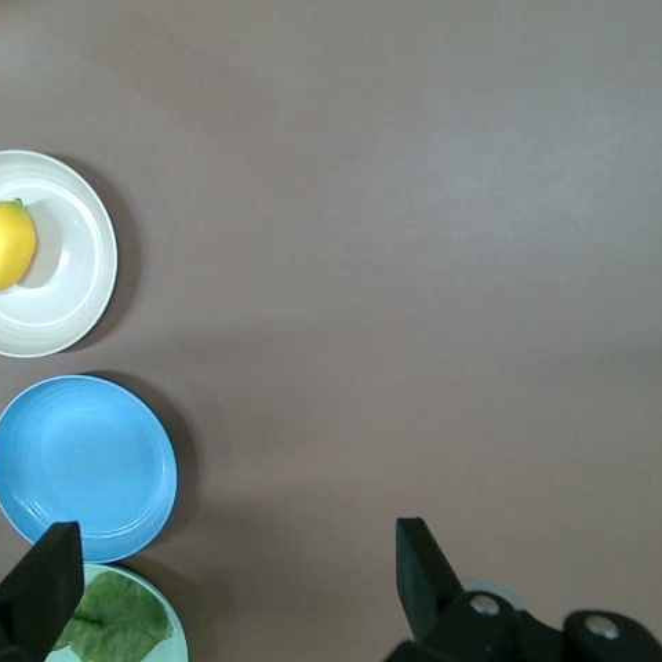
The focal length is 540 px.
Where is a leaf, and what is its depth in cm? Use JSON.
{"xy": [117, 624], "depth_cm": 56.5}
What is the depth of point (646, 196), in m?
0.465
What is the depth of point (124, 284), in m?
0.527
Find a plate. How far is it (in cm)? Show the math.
Pixel: (50, 309)
Opposite edges: (19, 151), (19, 356)
Apparent size = 356 - 151 = 205 px
Actual size ≈ 19.7 cm
Depth = focal length * actual size / apparent size = 540 * 19.7 / 205 = 51.9 cm
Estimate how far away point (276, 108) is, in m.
0.490
